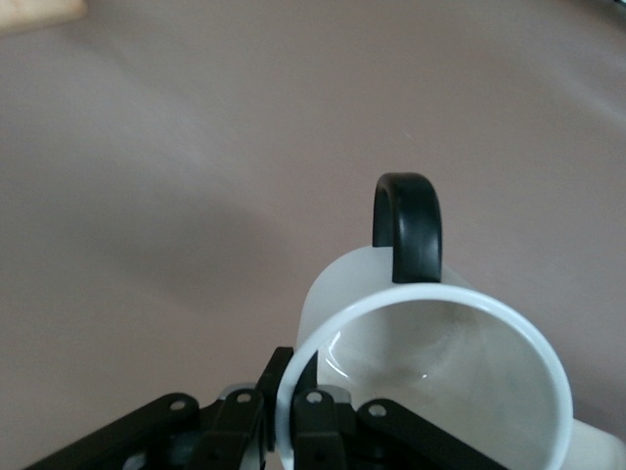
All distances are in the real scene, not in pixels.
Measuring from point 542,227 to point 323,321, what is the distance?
1.301ft

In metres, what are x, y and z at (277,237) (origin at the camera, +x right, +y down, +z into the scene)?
(-0.043, -0.002, 0.418)

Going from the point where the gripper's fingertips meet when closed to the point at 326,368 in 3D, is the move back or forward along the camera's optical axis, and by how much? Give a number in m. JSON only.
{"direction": "forward", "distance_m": 0.035}

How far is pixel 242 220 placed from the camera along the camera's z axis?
0.417m

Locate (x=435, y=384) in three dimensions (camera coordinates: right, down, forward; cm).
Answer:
(6.0, 7.2, 18.8)

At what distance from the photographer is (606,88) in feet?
1.383

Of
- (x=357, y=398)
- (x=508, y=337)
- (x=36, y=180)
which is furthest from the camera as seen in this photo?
(x=36, y=180)

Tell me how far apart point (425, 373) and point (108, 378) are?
375 millimetres

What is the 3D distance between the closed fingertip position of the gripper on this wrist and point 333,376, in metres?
0.042

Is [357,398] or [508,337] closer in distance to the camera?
[508,337]

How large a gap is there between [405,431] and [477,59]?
433 millimetres

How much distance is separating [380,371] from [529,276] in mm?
308

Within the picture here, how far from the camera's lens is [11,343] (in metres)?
0.415

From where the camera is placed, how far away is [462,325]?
0.184m

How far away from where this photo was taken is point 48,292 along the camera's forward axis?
41.4 cm

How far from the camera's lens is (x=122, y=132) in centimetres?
41.0

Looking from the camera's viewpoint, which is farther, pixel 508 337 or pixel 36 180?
pixel 36 180

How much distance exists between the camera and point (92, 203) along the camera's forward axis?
1.352 ft

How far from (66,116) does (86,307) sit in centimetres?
21.1

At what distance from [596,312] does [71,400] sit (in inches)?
23.63

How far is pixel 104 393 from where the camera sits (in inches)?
16.50

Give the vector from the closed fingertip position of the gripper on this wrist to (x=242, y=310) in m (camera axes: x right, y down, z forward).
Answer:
(-0.072, 0.017, 0.256)

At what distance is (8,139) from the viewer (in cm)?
40.7

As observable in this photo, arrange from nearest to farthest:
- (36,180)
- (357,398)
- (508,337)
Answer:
(508,337) < (357,398) < (36,180)

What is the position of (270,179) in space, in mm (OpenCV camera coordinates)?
(-50, -65, 416)

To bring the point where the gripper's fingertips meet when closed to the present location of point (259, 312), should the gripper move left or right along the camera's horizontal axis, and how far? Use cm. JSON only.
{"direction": "left", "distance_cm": 5.2}
